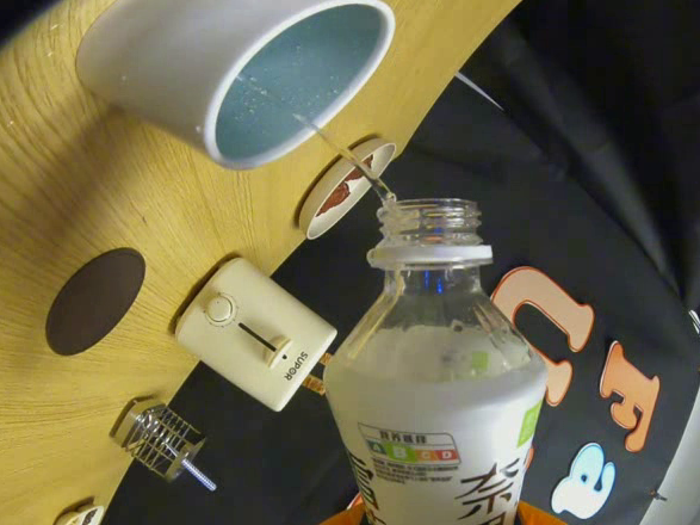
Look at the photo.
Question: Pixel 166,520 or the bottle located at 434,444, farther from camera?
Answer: Ranking pixel 166,520 and the bottle located at 434,444 by depth, the farther comes out as pixel 166,520.

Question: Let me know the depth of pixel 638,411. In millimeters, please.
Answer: In camera coordinates, pixel 638,411 has a depth of 823 mm.

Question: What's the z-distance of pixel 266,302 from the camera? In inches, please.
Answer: Pixel 266,302 sits 16.1 in from the camera.

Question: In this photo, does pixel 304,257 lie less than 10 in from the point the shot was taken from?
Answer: no

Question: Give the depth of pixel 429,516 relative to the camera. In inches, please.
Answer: In this image, the depth of pixel 429,516 is roughly 3.0 in.

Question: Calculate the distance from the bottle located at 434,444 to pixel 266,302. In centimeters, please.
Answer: Going straight from the bottle located at 434,444 to pixel 266,302 covers 35.5 cm.

